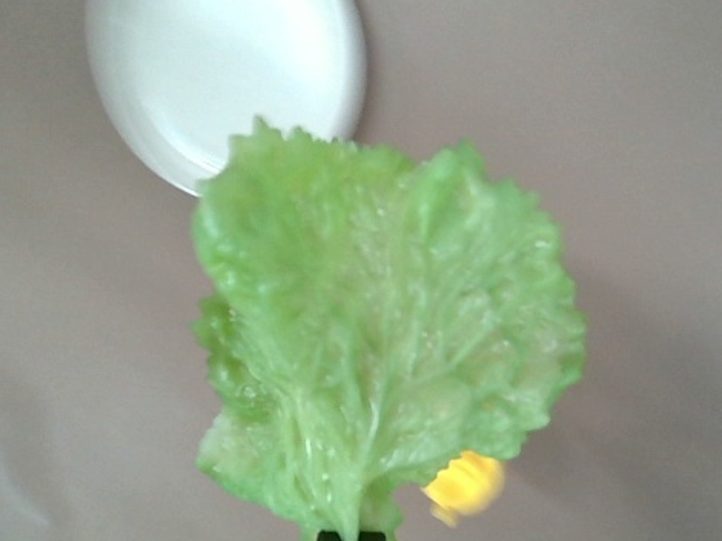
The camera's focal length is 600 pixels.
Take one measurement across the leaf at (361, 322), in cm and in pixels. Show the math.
Actual span ≈ 13.1 cm
Edges: (242, 497), (477, 155)
Span in the image = √((477 - 242)² + (497 - 155)²) = 415 px
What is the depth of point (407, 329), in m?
0.158
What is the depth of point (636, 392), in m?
0.446
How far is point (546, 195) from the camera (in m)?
0.409
